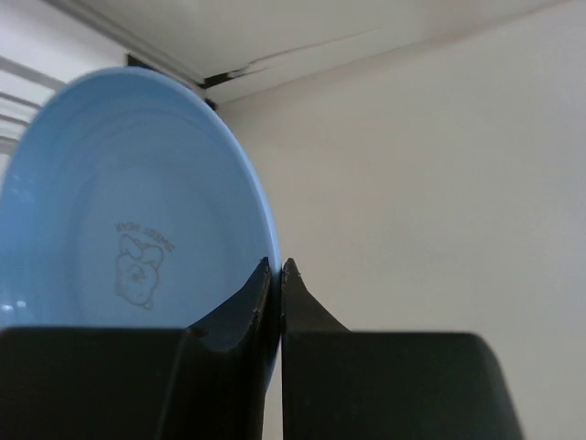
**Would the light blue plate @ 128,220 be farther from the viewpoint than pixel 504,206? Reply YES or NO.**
NO.

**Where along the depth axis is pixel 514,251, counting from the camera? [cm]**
41.6 centimeters.

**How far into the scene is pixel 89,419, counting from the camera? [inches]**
1.1 inches.

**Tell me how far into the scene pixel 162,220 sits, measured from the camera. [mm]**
192 millimeters.

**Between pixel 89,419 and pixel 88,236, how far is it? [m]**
0.214 meters.

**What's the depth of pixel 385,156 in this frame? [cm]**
48.7 centimeters.

